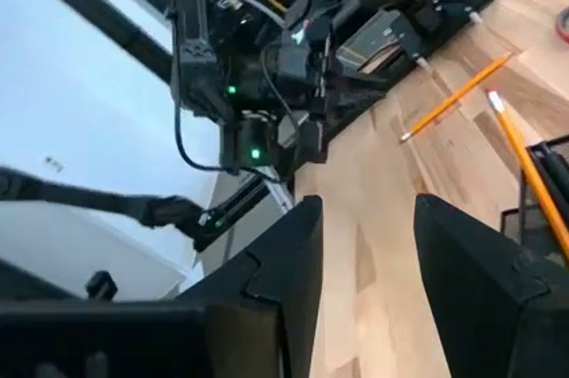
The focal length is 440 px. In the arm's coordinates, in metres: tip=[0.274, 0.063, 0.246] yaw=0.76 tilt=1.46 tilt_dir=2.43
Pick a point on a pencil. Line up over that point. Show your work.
Pencil: at (537, 180)
Spot straight below the gripper: below the picture
Gap right in the picture ≈ 0.025 m
Gap up in the picture ≈ 0.142 m
Picture right, in the arm's axes = (cos(yaw), sin(yaw)) = (cos(0.76), sin(0.76)) = (0.725, 0.689)
Picture up, in the arm's axes = (-sin(yaw), cos(yaw)) = (-0.689, 0.725)
Move = gap right × picture right + gap up × picture up = 0.025 × (0.725, 0.689) + 0.142 × (-0.689, 0.725) = (-0.080, 0.120) m
New position = tip + move = (0.274, 0.063) + (-0.080, 0.120) = (0.194, 0.183) m
Length of the move = √((-0.080)² + 0.120²) = 0.144 m
Lined up to begin with (within 0.02 m)? 0.144 ≥ 0.02, so no
